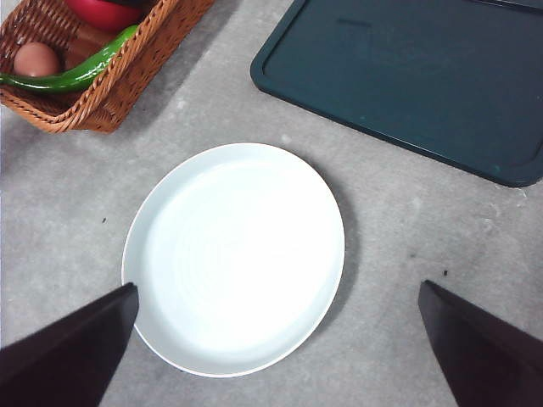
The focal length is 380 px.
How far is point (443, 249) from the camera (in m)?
0.274
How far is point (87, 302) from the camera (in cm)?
34.0
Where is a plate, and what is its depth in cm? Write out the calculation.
Location: (232, 258)
Edge pixels: (204, 152), (265, 366)
Size in pixels = √((265 − 204)² + (366 − 152)²) = 223 px
True size ≈ 18.3 cm
Distance from the camera = focal length × true size ÷ size in pixels = 380 × 18.3 ÷ 223 = 31.2 cm
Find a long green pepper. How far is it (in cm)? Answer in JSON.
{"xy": [76, 80], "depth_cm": 39.8}
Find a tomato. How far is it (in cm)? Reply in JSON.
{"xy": [112, 17], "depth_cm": 41.9}
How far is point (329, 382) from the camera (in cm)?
26.5
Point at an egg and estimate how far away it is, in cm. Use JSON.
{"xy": [36, 59], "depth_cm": 41.6}
